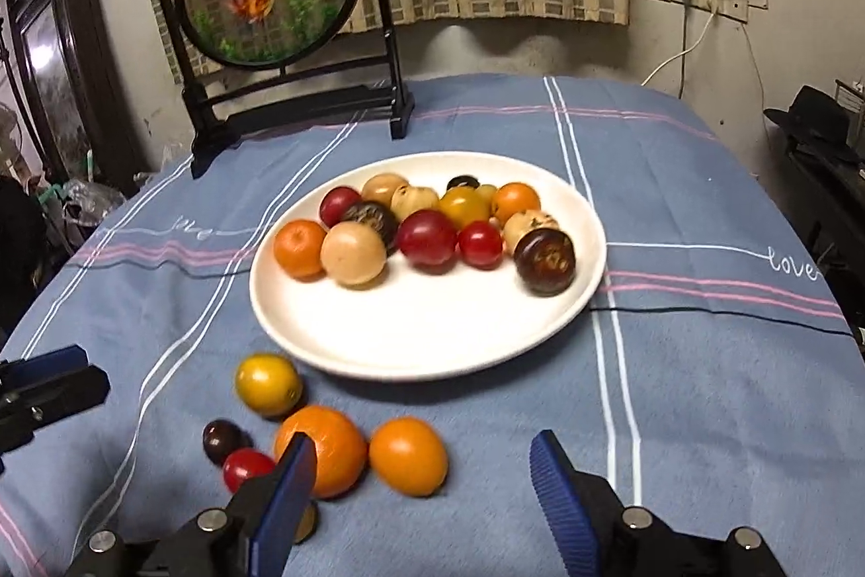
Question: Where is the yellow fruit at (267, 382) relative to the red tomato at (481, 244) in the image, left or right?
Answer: Left.

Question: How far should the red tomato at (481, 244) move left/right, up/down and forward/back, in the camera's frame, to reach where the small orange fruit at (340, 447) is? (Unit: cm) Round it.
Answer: Left 8 cm / down 12 cm / back 9 cm.

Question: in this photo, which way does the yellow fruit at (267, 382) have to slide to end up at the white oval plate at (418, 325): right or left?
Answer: Right.

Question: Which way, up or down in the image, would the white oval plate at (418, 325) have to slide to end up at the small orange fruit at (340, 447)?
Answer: Down.

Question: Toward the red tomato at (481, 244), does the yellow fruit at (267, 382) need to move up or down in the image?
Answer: Up.

